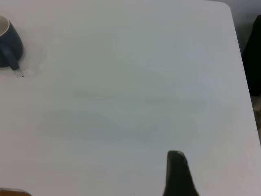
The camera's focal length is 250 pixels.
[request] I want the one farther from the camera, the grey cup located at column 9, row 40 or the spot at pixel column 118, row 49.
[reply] spot at pixel column 118, row 49
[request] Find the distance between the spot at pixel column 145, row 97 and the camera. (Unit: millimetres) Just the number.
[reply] 538
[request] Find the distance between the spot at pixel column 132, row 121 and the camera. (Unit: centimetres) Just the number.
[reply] 50.7
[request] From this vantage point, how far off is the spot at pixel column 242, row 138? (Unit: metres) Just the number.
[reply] 0.500
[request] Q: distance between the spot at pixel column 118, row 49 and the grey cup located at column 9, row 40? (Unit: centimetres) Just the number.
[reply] 23.9
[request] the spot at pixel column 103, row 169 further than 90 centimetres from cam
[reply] nope
